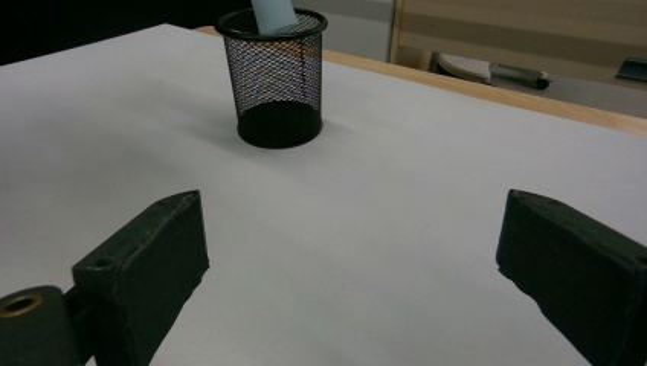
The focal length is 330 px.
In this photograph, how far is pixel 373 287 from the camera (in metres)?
0.189

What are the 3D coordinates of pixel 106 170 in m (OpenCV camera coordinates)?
(-0.180, -0.010, 0.273)

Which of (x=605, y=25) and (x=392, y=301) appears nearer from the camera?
(x=392, y=301)

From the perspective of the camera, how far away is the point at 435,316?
0.175 m

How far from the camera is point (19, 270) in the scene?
0.648 ft

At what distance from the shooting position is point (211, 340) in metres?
0.165

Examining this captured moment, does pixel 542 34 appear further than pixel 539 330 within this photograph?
Yes

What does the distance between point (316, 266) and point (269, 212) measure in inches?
2.24

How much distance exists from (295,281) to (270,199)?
74 mm

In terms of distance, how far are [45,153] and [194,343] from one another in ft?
0.813

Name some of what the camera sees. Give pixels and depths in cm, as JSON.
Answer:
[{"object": "cup", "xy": [276, 75], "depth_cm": 25.7}]

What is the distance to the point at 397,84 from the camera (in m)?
0.405

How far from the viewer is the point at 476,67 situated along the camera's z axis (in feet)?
5.911

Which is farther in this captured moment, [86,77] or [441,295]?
[86,77]

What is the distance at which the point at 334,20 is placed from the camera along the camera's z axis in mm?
1521

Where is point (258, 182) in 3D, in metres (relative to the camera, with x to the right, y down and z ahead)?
(-0.051, 0.000, 0.262)

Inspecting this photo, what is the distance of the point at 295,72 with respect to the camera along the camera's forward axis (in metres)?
0.261

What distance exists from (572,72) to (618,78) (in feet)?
0.422
